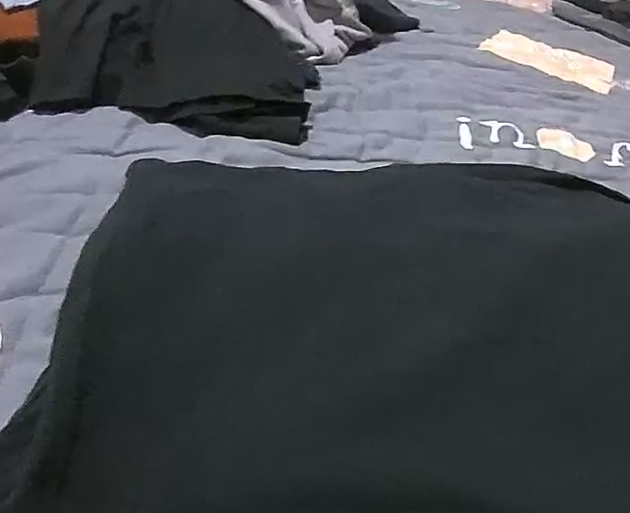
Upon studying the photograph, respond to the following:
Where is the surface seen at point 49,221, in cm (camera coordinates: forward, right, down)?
(43.6, -16.7, -2.6)

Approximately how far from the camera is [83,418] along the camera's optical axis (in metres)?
0.249

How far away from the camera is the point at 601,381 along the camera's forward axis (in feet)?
0.999

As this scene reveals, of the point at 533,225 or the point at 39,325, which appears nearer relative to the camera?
the point at 39,325

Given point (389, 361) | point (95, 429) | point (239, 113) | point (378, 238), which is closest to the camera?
point (95, 429)

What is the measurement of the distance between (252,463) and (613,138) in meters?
0.592

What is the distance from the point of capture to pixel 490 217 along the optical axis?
0.411 meters

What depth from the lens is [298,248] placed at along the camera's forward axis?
37.7cm

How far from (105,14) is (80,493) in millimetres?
518

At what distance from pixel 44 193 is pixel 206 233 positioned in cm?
15.4

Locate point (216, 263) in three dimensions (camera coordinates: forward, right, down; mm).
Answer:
(360, -49, 3)

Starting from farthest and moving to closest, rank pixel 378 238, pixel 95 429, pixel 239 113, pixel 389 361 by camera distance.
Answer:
pixel 239 113
pixel 378 238
pixel 389 361
pixel 95 429

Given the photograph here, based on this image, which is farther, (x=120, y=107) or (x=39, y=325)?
(x=120, y=107)

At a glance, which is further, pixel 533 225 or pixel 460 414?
pixel 533 225

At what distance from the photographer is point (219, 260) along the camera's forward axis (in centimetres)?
36.3

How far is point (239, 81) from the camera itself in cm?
59.6

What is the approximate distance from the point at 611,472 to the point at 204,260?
216 millimetres

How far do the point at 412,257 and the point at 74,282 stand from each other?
0.170m

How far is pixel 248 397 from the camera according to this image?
0.285 m

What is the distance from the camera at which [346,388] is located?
29.2 centimetres

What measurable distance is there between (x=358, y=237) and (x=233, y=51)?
1.102 feet

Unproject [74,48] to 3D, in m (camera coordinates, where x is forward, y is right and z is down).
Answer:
(0.603, -0.214, -0.188)

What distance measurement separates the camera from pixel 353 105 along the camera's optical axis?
67.5cm
